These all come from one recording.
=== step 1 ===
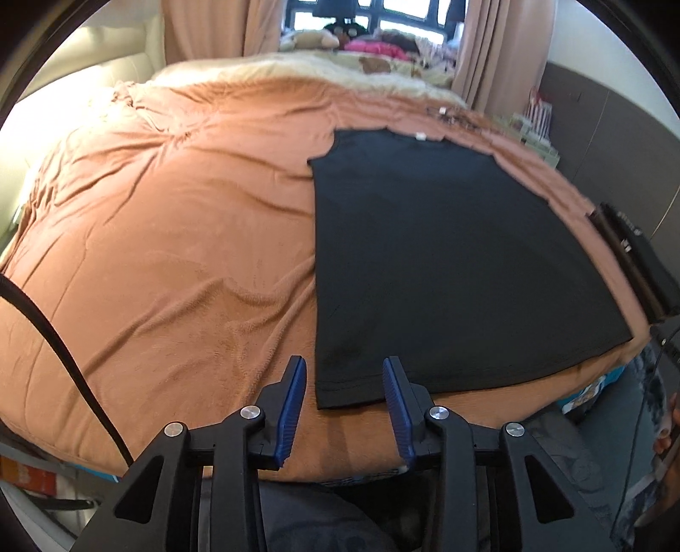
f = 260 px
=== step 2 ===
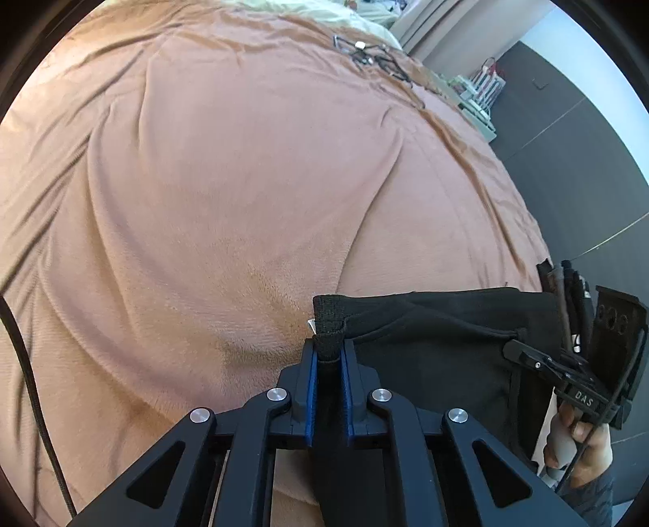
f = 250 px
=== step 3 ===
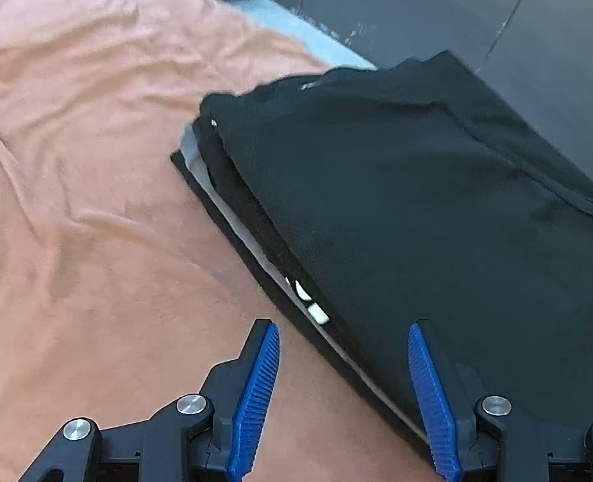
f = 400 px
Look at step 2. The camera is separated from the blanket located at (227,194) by 138 millimetres.
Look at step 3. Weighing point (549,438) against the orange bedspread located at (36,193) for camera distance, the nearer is point (549,438).
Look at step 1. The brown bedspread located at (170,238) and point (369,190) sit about 241 millimetres from each other.
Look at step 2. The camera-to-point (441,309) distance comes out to 146 millimetres.
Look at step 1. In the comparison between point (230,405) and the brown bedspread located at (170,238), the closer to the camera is point (230,405).
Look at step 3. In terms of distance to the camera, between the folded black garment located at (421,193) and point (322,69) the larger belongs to point (322,69).
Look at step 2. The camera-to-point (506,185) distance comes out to 410 millimetres.
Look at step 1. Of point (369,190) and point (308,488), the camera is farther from point (369,190).
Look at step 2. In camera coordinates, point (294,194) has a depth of 159 millimetres.
